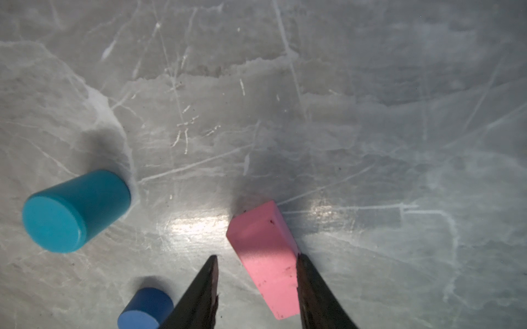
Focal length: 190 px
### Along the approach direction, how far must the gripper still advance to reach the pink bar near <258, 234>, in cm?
0.6

